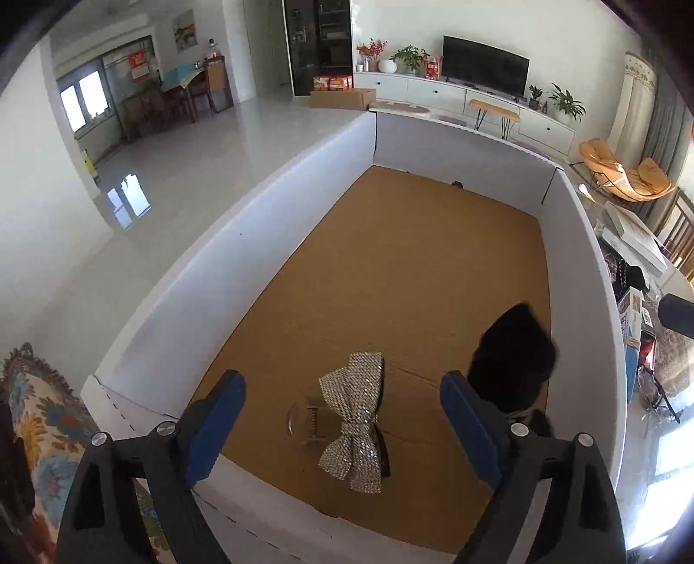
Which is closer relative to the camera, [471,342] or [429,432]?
[429,432]

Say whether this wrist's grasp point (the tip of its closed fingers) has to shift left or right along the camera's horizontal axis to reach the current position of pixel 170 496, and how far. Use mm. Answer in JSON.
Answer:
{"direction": "left", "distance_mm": 40}

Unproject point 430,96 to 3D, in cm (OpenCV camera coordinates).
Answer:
(91.8, -206.6, 199.3)

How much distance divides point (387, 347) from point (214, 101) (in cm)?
433.8

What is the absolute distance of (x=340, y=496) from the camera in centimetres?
15.6

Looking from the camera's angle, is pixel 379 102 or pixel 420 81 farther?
pixel 379 102

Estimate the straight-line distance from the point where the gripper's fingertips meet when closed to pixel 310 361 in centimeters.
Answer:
9.6

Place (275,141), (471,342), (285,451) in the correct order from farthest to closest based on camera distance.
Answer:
(275,141) > (471,342) > (285,451)

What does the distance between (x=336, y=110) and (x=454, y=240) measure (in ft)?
9.023

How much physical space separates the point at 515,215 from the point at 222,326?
0.421 meters

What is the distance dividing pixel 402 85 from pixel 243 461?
307.8cm

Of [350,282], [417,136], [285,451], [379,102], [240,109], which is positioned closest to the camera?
[285,451]

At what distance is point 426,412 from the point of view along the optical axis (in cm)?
19.0

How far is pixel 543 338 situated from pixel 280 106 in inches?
138.06

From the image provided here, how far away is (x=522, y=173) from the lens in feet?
0.939

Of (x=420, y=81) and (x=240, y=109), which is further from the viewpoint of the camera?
(x=240, y=109)

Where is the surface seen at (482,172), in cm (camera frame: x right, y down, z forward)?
(21.2, -19.0, 32.2)

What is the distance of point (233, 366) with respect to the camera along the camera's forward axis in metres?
0.221

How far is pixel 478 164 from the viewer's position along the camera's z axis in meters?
0.317

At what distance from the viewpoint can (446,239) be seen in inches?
11.89

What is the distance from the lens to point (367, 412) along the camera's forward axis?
13.9 cm

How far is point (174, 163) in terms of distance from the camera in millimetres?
1957

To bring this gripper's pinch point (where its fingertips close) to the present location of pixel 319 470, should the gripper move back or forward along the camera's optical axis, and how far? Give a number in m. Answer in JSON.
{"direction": "forward", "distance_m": 0.038}

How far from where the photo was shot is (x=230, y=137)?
83.36 inches

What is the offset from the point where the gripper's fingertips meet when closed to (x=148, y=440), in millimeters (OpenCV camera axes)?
(-59, 9, -72)

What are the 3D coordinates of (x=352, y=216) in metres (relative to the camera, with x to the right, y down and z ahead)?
(0.016, -0.109, 0.333)

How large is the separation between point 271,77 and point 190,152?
2.474m
